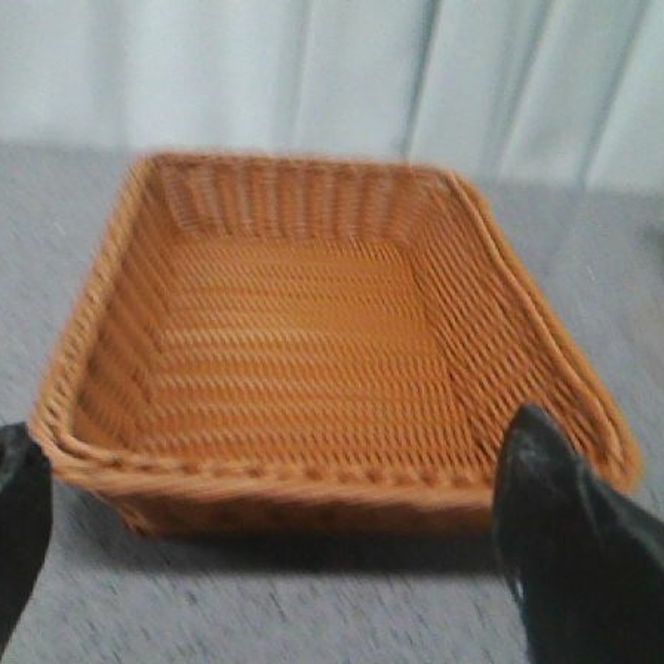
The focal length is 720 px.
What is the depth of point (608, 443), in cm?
29.7
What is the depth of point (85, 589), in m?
0.290
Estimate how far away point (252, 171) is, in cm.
52.7
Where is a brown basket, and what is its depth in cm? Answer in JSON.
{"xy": [306, 344], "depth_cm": 43.2}
